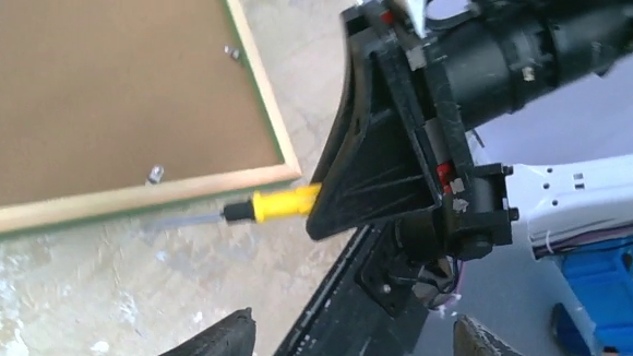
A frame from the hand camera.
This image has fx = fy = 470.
Query: Does the hand's line of travel pass the screwdriver at a distance of 0.05 metres or less? Format: JSON
Result: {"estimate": false}
Query: How far is the screwdriver in front of your fingers, counting only the gripper's forward direction? Measure in meters. Format: JSON
Result: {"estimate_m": 0.121}
